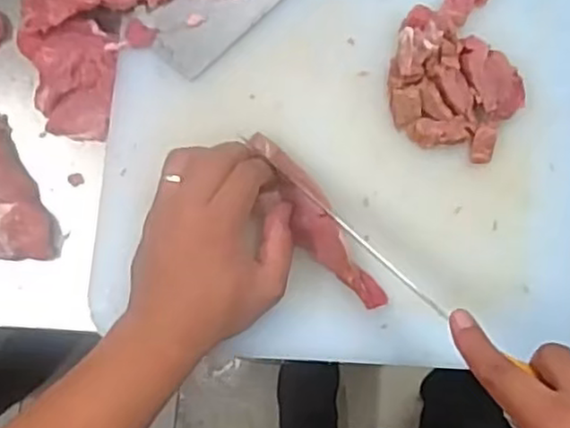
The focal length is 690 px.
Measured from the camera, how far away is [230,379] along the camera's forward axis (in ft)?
4.591

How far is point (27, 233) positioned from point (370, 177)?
276mm

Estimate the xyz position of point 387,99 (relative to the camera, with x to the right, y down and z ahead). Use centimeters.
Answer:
(8.5, -9.3, 55.1)

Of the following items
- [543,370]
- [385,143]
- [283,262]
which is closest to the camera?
[543,370]

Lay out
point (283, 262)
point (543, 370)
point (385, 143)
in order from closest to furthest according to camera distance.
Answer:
point (543, 370), point (283, 262), point (385, 143)

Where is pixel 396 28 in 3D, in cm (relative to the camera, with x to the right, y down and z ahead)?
(9.3, -15.2, 55.6)

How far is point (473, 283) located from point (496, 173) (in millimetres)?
90

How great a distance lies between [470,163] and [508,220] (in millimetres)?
54

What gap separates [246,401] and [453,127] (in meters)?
0.974

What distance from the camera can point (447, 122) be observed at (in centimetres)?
53.1

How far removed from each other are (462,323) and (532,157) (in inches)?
7.45

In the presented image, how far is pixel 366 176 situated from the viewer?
548mm

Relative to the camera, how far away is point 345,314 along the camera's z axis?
0.532m

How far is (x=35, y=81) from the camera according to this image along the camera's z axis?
0.596m

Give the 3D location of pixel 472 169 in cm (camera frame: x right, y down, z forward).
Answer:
(15.3, -3.6, 54.1)

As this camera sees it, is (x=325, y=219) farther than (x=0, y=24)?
No

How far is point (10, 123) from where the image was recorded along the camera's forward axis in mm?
585

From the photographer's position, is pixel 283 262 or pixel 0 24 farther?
pixel 0 24

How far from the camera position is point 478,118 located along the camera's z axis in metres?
0.529

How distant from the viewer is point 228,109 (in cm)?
55.5

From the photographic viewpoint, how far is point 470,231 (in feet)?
1.763

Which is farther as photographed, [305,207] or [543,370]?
[305,207]

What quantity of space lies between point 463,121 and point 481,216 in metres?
0.077
